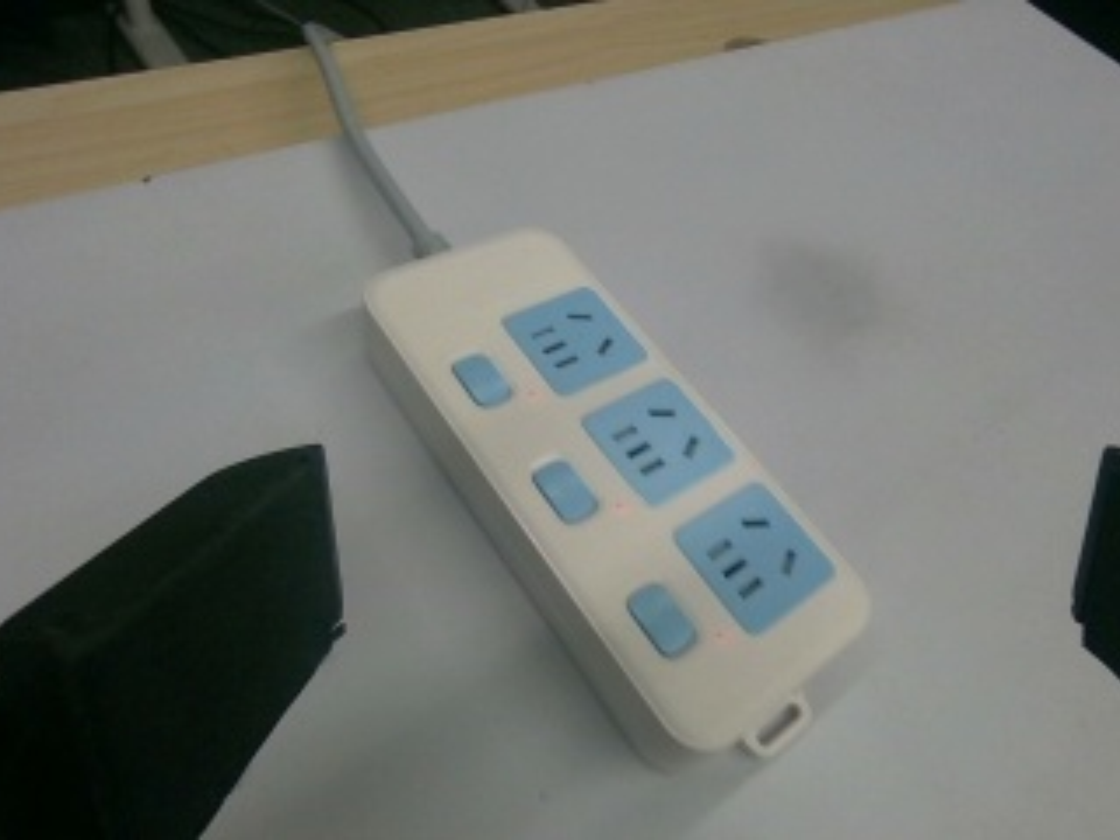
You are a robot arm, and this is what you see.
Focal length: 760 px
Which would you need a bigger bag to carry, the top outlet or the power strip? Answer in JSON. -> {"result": "the power strip"}
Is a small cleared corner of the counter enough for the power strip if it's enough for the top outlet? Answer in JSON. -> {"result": "no"}
